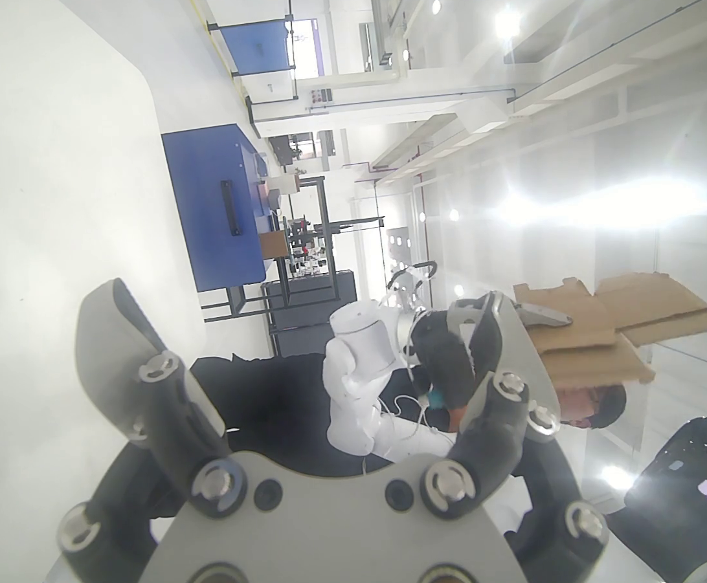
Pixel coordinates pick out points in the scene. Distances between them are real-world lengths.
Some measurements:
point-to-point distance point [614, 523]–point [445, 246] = 786 cm
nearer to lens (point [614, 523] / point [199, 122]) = point [614, 523]
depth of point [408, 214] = 822 cm
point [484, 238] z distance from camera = 692 cm
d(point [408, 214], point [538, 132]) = 333 cm
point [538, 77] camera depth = 554 cm
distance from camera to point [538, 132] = 578 cm
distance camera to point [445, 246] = 794 cm
